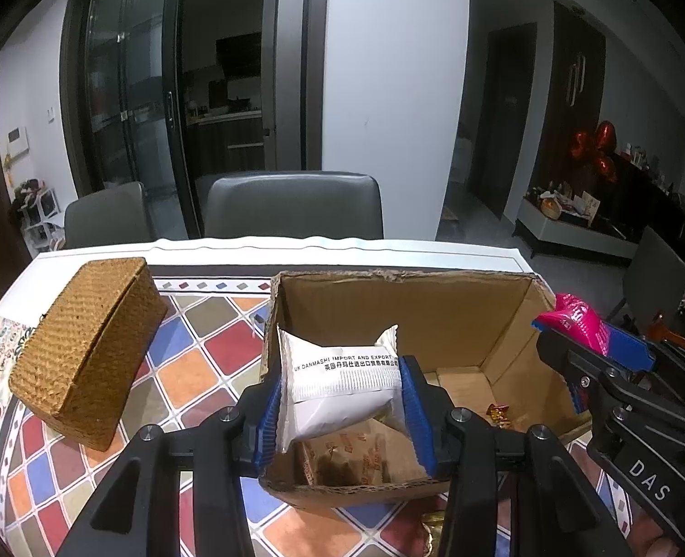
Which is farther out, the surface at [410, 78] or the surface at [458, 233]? The surface at [458, 233] sits farther back.
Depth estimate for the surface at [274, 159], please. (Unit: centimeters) 136.5 cm.
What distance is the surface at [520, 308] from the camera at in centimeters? Its depth is about 23.5 cm.
